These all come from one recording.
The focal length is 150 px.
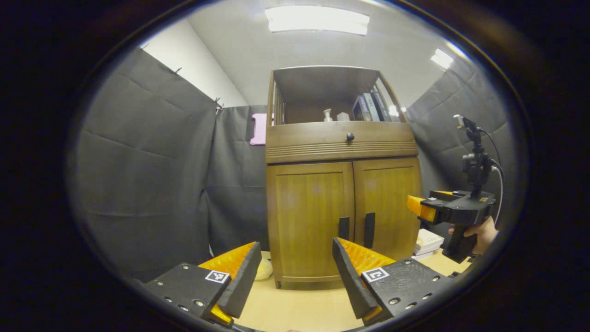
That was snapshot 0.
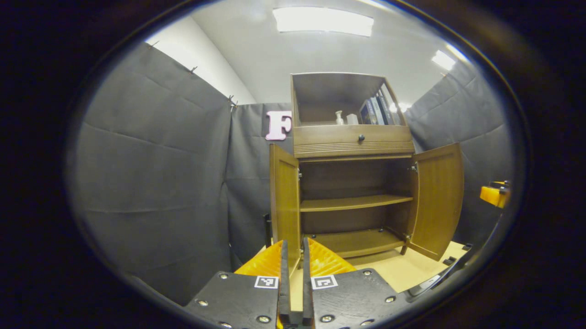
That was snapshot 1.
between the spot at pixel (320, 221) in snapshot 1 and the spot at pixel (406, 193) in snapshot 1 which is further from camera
spot at pixel (320, 221) in snapshot 1
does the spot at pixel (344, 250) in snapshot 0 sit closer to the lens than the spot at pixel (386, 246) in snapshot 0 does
yes
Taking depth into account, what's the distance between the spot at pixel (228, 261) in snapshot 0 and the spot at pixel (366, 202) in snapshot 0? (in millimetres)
317
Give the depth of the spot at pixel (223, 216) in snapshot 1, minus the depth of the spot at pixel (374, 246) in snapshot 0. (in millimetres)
794
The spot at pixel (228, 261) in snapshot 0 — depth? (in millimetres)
86
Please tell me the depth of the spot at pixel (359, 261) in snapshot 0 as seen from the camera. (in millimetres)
84
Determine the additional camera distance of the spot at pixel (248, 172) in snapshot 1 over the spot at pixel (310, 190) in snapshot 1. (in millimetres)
322
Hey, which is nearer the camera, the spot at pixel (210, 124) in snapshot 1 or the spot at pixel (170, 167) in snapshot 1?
spot at pixel (170, 167) in snapshot 1
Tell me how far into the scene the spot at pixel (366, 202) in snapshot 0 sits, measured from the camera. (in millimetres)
312
